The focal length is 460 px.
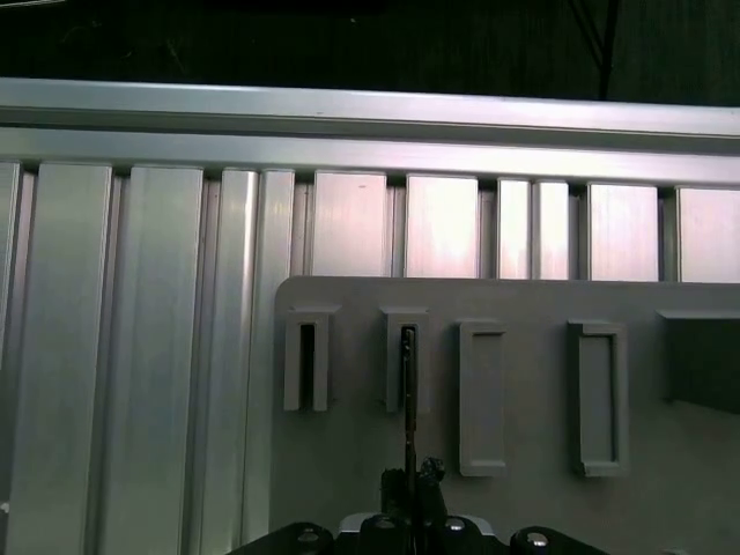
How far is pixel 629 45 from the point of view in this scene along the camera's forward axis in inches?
41.62

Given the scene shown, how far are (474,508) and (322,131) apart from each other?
0.170 metres

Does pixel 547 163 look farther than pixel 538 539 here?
Yes

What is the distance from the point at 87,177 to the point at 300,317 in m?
0.113

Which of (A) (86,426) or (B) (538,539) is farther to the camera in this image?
(A) (86,426)

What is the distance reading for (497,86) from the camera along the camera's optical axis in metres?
1.025

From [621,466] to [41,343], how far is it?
23.7 cm

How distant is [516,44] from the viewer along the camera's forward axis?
103.4 centimetres

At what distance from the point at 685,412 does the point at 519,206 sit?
109mm

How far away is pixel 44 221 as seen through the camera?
0.626 feet

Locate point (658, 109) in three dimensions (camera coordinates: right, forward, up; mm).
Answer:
(128, 201, 77)

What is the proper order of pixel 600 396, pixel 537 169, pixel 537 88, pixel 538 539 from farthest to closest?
pixel 537 88, pixel 537 169, pixel 600 396, pixel 538 539

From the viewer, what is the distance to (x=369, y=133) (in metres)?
0.201

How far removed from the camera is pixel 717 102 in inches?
41.48

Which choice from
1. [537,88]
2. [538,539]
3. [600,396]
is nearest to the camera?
[538,539]

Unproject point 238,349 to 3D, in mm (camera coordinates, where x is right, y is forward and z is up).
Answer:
(-54, 190, -27)

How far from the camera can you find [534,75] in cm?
103.0

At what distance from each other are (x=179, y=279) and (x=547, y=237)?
0.516ft

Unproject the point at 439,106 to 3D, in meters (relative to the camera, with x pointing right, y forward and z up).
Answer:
(0.031, 0.198, 0.077)

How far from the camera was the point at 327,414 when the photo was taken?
18.3 cm

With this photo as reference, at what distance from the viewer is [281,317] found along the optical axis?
0.616ft

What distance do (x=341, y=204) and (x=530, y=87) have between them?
1001mm

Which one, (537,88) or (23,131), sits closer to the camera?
(23,131)
